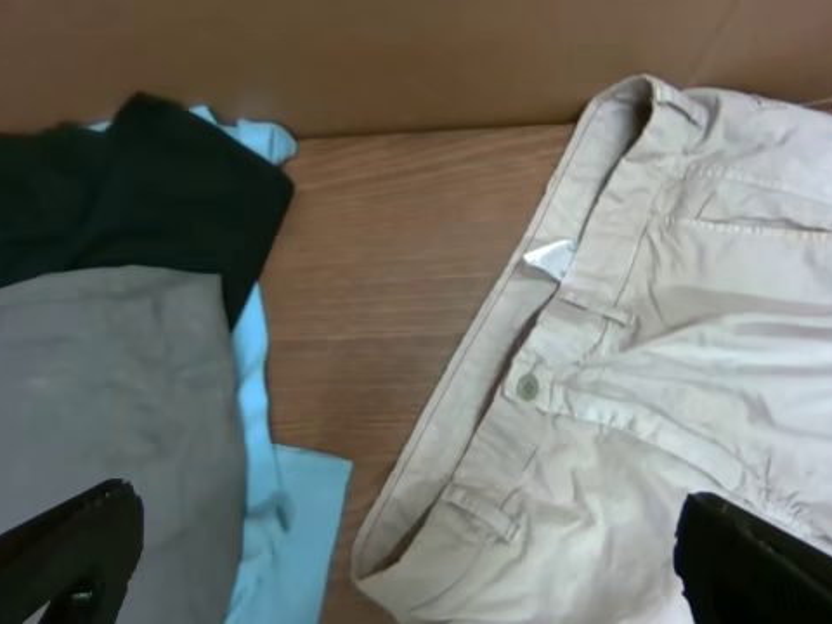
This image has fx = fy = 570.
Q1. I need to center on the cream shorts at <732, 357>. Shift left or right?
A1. right

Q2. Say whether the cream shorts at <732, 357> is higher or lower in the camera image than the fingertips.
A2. higher

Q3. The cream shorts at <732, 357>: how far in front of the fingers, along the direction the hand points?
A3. 0.264 metres

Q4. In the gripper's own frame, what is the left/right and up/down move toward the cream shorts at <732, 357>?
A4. right by 0.220 metres, down by 0.126 metres

